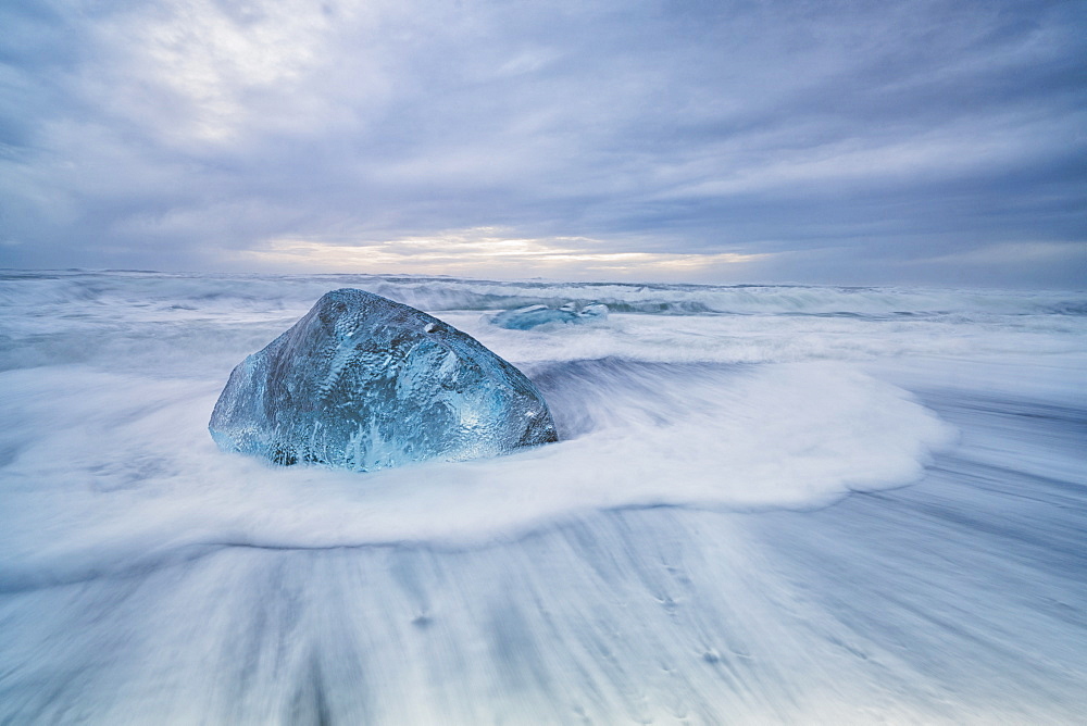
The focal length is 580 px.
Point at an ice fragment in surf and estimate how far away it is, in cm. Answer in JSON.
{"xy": [375, 390], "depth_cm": 198.2}
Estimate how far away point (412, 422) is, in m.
1.981
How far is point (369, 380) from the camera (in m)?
1.988
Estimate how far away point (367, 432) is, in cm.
195.5
